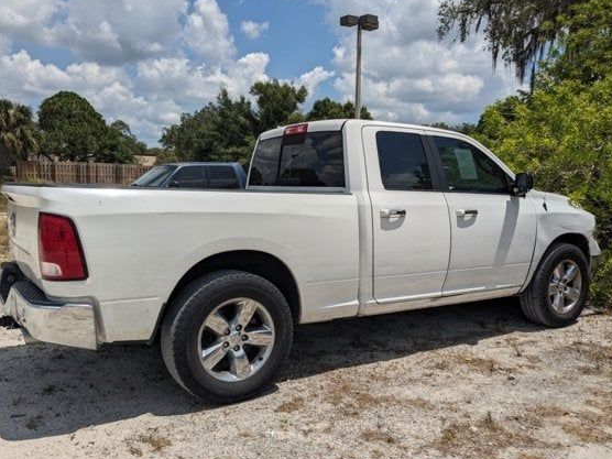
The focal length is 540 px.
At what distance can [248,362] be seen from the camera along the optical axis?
3647 millimetres

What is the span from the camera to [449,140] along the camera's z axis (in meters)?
4.85

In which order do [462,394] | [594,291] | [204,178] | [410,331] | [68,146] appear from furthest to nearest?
[68,146] → [204,178] → [594,291] → [410,331] → [462,394]

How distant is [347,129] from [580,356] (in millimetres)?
2849

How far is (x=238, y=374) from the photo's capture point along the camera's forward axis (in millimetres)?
3606

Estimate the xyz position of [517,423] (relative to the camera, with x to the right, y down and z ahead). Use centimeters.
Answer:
(135, 124, 346)

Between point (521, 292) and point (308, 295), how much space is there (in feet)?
8.36

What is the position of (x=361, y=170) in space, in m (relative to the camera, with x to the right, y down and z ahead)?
(0.43, -0.46, 4.19)

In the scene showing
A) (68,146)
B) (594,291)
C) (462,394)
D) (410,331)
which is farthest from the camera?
(68,146)

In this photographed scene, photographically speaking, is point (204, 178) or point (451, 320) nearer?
point (451, 320)

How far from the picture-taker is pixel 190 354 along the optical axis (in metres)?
3.37

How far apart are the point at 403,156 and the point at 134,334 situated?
2530mm

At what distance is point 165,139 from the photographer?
75.4 metres

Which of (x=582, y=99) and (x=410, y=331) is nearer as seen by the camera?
(x=410, y=331)

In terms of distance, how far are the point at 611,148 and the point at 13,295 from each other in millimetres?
6477

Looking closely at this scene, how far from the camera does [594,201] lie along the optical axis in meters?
6.77

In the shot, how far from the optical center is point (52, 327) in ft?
10.0

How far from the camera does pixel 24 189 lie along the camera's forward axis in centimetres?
342

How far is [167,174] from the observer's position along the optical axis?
476 inches

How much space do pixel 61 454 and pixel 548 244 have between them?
455 cm

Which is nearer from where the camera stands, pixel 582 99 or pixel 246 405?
pixel 246 405

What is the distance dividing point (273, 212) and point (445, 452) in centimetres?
182

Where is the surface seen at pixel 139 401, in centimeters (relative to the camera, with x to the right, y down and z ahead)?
(-115, 118, 369)
